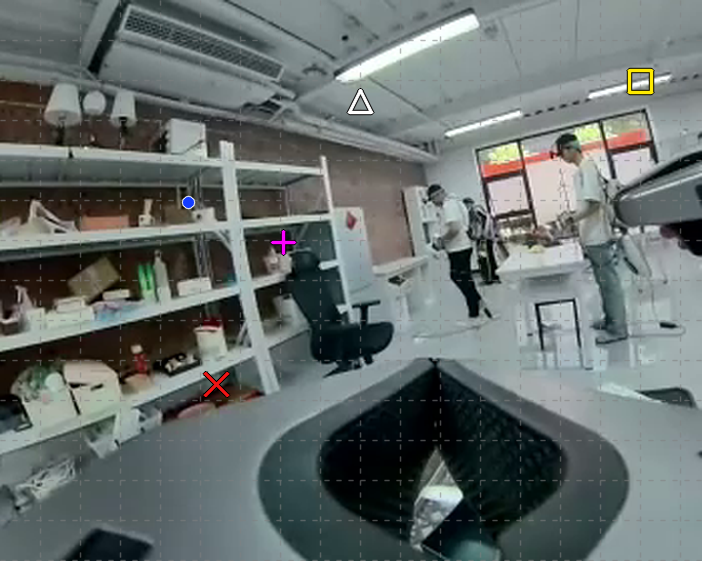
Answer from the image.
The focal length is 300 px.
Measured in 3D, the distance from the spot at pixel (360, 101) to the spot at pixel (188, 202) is 232 cm.
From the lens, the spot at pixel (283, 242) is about 307 cm away.
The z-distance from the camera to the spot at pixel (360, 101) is 333 cm.
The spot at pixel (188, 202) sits 235 cm from the camera.
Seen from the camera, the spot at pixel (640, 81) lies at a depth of 211 cm.
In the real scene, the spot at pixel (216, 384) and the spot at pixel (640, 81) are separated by 573 cm, point to point.
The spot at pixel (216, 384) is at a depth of 248 cm.
